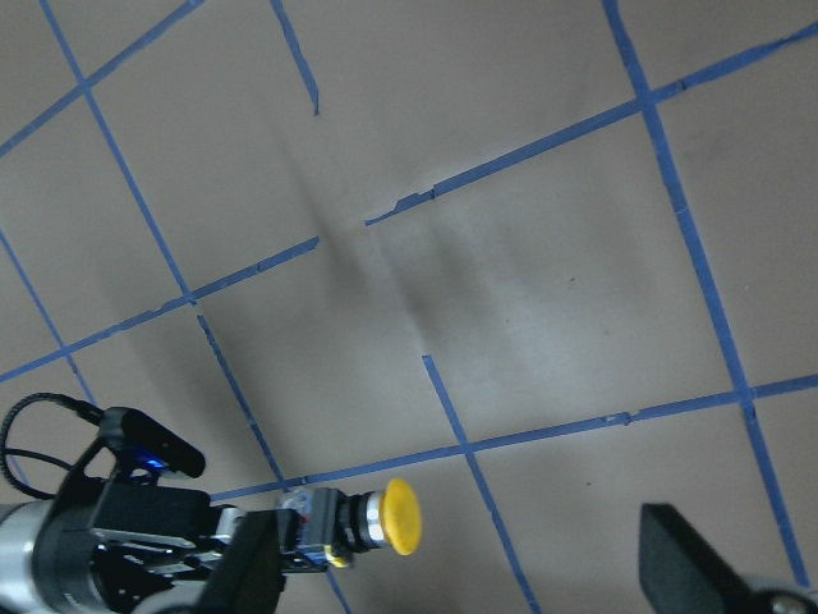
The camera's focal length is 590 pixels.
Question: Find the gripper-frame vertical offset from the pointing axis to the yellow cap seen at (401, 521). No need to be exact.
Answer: 0.09 m down

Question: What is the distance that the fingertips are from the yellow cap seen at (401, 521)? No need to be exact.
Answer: roughly 0.21 m

